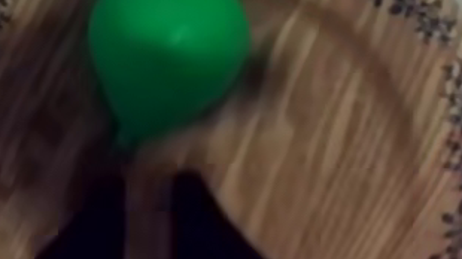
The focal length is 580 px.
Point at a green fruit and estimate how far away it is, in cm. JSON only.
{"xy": [169, 30], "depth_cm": 21.6}
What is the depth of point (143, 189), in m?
0.28
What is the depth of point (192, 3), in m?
0.22
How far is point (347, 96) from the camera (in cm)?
26.6
